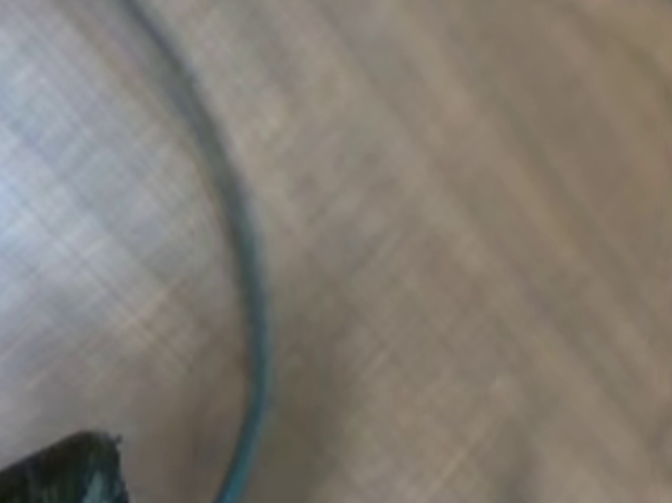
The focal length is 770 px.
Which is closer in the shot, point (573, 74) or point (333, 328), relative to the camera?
point (333, 328)

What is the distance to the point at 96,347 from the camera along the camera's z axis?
18.0cm

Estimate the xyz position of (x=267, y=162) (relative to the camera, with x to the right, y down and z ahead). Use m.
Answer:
(-0.016, -0.022, 0.194)

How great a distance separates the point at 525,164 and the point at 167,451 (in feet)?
0.40

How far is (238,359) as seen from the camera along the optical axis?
7.47 inches

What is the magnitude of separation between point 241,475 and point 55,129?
8.7cm

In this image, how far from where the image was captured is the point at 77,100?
181mm

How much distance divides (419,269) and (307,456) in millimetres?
55

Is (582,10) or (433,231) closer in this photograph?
(433,231)

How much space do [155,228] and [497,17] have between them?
0.11 meters

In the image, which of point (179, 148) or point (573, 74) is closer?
point (179, 148)

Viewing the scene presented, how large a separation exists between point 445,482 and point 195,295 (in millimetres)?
82

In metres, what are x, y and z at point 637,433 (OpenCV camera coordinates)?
(0.094, 0.057, 0.230)

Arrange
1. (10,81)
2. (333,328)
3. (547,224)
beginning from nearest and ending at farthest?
(10,81), (333,328), (547,224)

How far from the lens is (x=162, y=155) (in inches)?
7.34

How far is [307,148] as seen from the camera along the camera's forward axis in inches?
7.81

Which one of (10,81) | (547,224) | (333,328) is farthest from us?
(547,224)

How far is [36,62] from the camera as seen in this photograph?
0.18m

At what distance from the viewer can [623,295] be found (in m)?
0.23

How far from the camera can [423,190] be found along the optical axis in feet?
0.69

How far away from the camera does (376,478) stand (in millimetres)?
200

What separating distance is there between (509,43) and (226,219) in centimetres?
9.8

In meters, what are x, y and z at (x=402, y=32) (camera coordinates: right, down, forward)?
(0.018, -0.060, 0.210)
